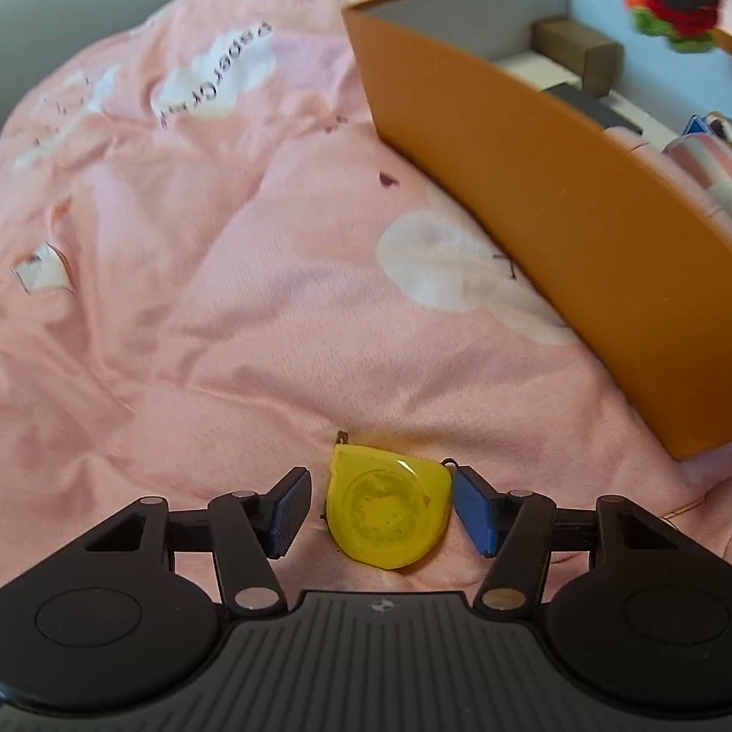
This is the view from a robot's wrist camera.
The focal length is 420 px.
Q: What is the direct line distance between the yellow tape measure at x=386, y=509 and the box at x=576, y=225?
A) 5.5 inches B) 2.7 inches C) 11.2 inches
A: A
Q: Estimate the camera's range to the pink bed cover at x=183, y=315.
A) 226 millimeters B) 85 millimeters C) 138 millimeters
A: A
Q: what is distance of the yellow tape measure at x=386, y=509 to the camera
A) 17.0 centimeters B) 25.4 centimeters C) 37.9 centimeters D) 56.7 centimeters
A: A
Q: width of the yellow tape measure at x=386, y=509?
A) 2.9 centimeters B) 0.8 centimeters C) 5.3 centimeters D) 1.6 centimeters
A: C
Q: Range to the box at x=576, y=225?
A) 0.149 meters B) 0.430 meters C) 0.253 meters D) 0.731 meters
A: A
